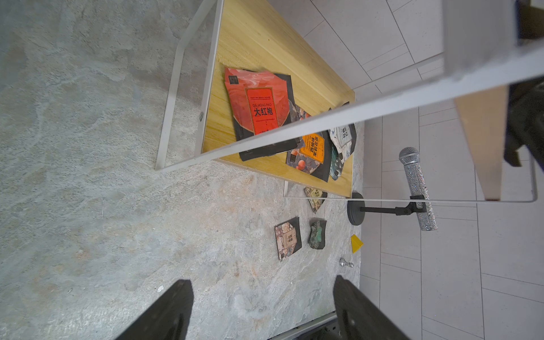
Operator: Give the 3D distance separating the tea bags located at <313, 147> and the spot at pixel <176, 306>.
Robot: My estimate is 229mm.
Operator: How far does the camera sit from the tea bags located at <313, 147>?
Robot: Looks like 263mm.
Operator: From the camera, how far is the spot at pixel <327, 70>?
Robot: 307mm from the camera.
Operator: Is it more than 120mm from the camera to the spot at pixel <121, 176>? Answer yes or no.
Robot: Yes.
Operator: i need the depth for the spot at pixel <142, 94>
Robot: Approximately 278mm.
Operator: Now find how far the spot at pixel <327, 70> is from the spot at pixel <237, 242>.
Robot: About 325mm.
